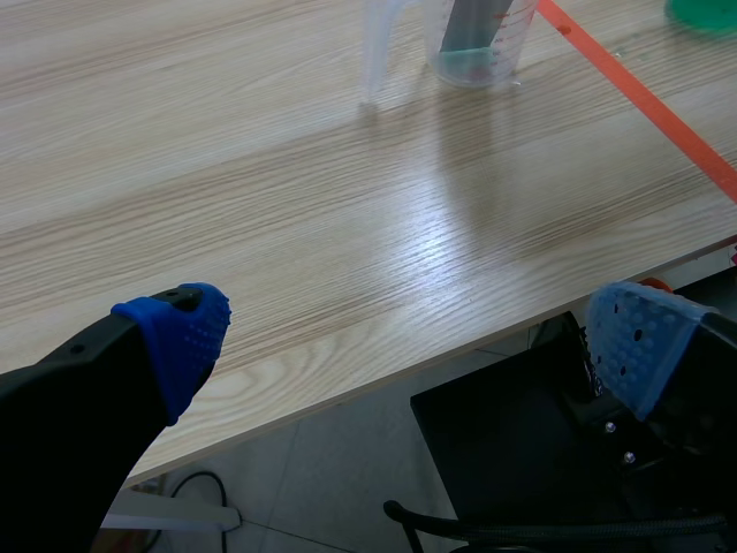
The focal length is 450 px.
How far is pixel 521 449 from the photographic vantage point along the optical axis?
43.6cm

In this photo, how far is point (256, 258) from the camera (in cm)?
29.6

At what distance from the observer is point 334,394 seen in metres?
0.249

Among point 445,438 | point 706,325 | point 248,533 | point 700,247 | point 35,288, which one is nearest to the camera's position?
point 706,325

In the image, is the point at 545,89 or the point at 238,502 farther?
the point at 238,502

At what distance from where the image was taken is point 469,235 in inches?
11.52

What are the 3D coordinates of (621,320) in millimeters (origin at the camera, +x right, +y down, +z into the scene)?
(53, 8, 95)

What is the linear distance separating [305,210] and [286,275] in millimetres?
52

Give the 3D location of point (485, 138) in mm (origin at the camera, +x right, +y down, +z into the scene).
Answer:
(83, -107, 331)

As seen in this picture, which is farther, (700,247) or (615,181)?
(615,181)

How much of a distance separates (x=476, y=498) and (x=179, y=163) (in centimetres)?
39.3

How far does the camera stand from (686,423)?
0.081m

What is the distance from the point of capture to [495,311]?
0.266m

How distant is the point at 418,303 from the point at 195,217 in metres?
0.169

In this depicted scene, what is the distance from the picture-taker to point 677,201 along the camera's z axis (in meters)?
0.294

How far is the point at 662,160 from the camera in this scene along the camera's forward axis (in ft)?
1.017

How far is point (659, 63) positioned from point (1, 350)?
513 mm

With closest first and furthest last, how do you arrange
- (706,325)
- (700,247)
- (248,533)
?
(706,325) → (700,247) → (248,533)

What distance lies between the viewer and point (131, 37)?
423 mm

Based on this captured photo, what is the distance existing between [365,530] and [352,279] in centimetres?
68.2

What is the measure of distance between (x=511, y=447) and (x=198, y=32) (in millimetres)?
495

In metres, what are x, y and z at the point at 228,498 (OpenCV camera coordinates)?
(-0.270, 0.400, 0.845)

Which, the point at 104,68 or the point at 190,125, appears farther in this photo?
the point at 104,68
